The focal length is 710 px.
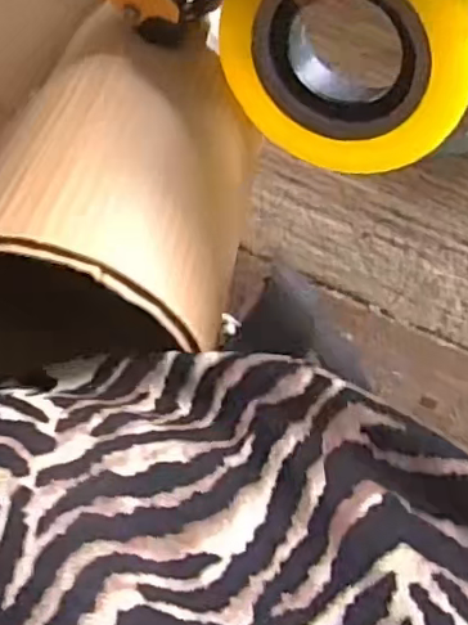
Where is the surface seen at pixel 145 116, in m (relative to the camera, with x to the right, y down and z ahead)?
(-0.040, -0.090, 0.313)

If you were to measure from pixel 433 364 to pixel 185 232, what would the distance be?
1.589ft

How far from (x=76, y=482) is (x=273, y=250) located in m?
0.493

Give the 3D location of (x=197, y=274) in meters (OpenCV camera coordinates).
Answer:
(-0.016, -0.017, 0.300)

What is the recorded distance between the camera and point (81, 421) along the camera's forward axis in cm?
23.7

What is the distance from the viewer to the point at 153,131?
0.311m

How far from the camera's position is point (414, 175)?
26.35 inches

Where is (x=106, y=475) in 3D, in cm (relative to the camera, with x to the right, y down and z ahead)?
(-3.8, 4.7, 21.7)

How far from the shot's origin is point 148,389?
278 millimetres

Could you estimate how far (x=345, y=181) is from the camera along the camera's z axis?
2.179 feet

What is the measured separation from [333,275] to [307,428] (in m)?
0.457

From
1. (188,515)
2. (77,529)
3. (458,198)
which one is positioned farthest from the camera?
(458,198)

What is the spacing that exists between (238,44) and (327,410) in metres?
0.192

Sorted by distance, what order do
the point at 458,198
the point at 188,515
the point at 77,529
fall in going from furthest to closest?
the point at 458,198
the point at 188,515
the point at 77,529

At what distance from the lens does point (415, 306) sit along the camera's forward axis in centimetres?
71.1

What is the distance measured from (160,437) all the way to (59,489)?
0.044 meters

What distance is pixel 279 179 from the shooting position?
2.174 ft

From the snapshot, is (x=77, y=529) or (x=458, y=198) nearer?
(x=77, y=529)

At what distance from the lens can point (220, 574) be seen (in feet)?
0.663

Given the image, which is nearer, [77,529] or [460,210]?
[77,529]

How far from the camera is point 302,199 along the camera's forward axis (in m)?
0.670
